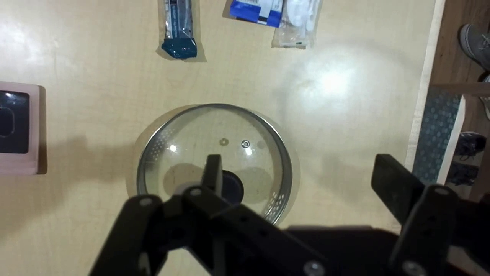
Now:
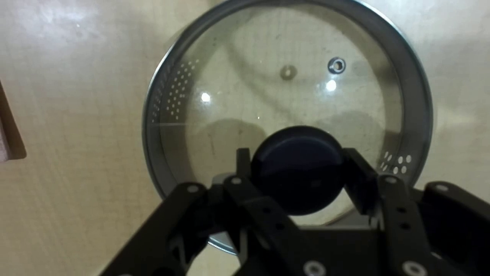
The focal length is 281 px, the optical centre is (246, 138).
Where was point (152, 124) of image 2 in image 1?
[143, 161]
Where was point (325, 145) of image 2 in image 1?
[233, 181]
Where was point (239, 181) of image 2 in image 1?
on the gripper
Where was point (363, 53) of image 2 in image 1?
[263, 138]
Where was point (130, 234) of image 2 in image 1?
[104, 234]
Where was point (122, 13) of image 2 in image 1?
[135, 98]
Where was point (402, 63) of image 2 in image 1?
[281, 146]
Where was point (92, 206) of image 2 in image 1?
[82, 212]
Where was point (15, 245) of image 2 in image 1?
[12, 238]
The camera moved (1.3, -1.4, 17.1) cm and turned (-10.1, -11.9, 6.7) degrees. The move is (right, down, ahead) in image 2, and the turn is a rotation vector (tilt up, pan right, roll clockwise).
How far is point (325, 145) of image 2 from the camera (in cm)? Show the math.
Match in image 1: (233, 181)
Lens distortion: small
Corrected for the turn = (233, 181) rotated by (10.1, 11.9, -6.7) degrees = (294, 129)
Parallax in x = 294 - 325 = -31 px
Pixels from centre = 294 - 246 = 48 px
Depth = (focal length * move right - pixels from centre * move ahead) / parallax = (281 * 1.3 - 48 * 17.1) / (-31) = (365.3 - 820.8) / (-31) = -455.5 / (-31) = 14.7 cm
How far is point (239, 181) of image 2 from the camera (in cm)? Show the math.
Match in image 1: it moves with the camera, so can't triangulate
Depth ~ 12.2 cm
